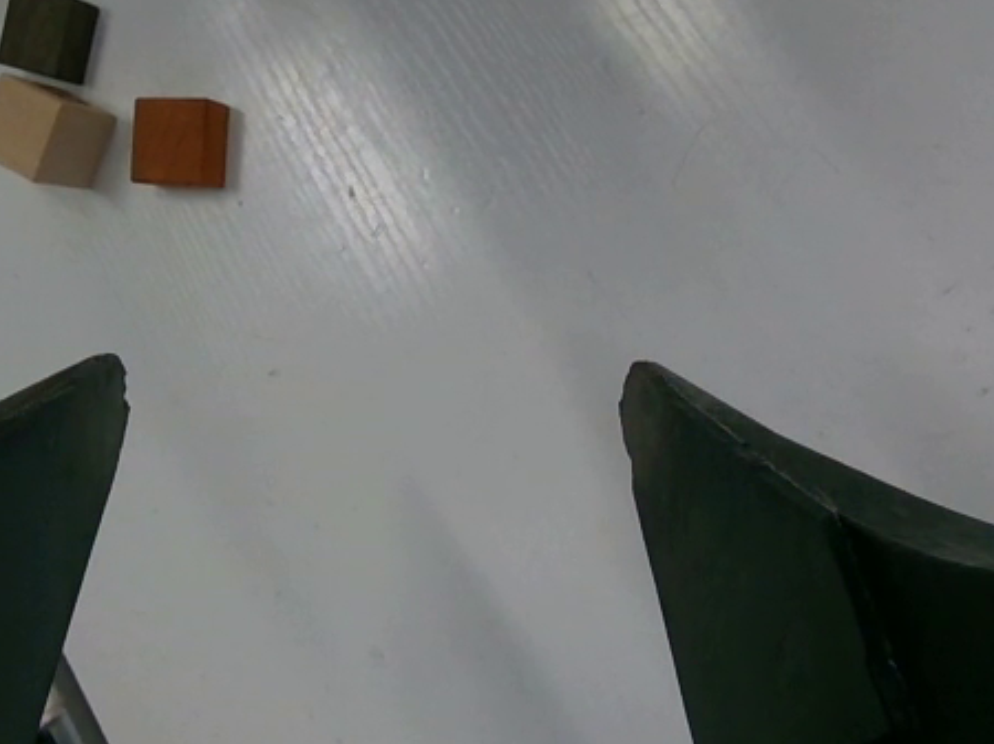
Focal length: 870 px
Figure out whether the dark cube at column 47, row 34 lies left or right of the hand. Answer: left
Ignoring left-right and up-down, how far ahead of the fingers along the gripper's pointing direction is the tan cube at column 43, row 133? Round it. Answer: about 14 centimetres
What's the approach-axis offset to the dark cube at column 47, row 34 from the fingertips? Round it. Answer: about 18 centimetres
Sideways, where's the tan cube at column 43, row 133 compared to the fingertips? Round it. Answer: left: 12 centimetres
